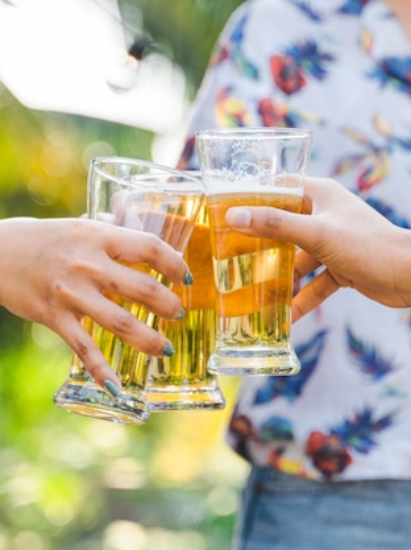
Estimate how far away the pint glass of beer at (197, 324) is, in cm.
216.4
